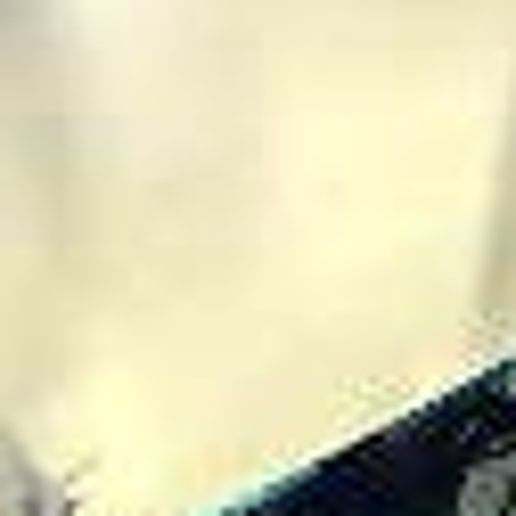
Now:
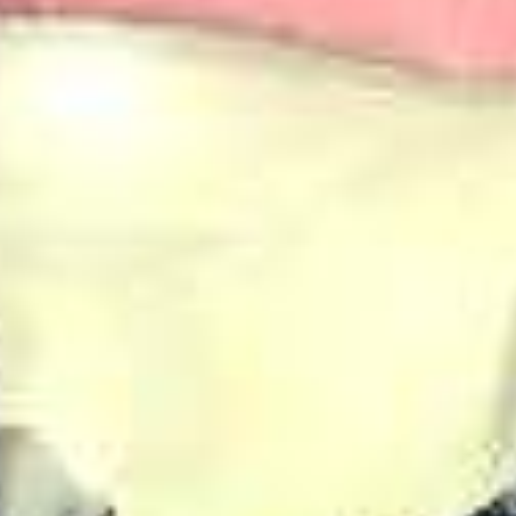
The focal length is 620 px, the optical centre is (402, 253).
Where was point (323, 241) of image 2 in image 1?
[200, 16]
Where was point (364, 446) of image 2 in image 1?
[302, 294]
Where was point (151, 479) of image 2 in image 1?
[14, 321]
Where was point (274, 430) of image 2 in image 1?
[169, 266]
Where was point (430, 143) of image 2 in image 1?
out of view
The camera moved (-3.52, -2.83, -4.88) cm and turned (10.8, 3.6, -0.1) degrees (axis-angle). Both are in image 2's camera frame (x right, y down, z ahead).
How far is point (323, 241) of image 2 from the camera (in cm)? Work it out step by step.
Same point in image 1: (200, 16)
Lens distortion: too large to triangulate
Estimated depth ≈ 20.3 cm
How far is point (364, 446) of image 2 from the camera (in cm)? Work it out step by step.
Same point in image 1: (302, 294)
Lens distortion: small
With the camera's turn undone = (302, 294) rotated by (-10.8, -3.6, 0.1) degrees = (257, 415)
Shift in x = 257 - 364 = -107 px
Pixels from centre = 257 - 402 = -145 px
Depth = (focal length · move right - pixels from centre · move ahead) / shift = (620 · (-3.52) - (-145) · (-4.88)) / (-107) = (-2182.4 - 707.6) / (-107) = -2890 / (-107) = 27.0 cm
